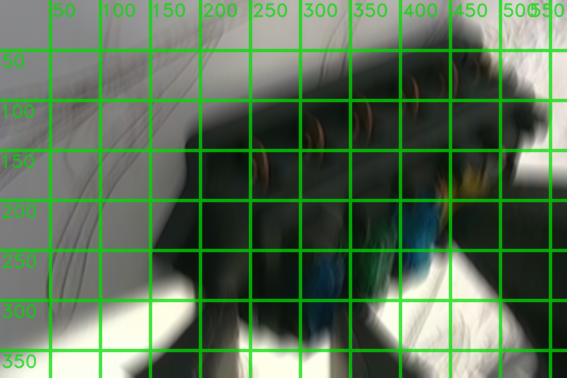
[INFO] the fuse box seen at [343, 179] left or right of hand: right
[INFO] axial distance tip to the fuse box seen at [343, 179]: 1.4 cm
